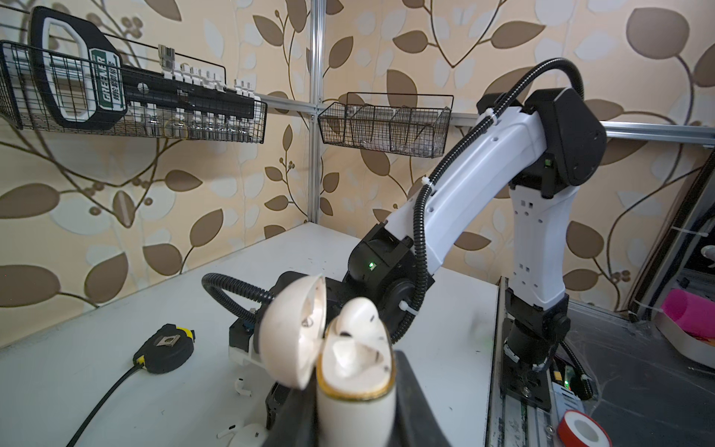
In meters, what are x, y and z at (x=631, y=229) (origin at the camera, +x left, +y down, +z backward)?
(-0.649, 0.012, -0.588)

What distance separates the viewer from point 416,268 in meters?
0.24

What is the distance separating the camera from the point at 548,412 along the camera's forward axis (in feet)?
1.26

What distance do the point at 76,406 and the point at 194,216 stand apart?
0.41 m

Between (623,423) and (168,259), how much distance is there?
0.94m

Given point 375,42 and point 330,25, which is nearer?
point 375,42

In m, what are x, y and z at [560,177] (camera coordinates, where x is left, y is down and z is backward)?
(-0.229, -0.049, -0.280)

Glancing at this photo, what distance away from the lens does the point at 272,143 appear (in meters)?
0.83

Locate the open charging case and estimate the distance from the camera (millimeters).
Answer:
(354,423), 61 millimeters

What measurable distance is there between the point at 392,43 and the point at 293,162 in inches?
19.08

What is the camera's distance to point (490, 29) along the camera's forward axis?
63.0cm

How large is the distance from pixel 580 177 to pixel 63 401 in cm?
71.5

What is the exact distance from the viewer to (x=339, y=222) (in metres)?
1.03

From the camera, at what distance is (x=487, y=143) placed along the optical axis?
25.9cm

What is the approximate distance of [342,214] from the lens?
1.01 m

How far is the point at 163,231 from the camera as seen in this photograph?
23.80 inches

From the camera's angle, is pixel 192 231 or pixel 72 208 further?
pixel 192 231

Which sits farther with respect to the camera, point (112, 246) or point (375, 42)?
point (375, 42)
